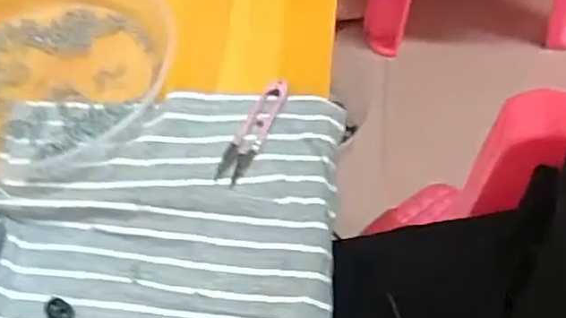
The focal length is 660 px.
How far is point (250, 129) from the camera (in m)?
0.520
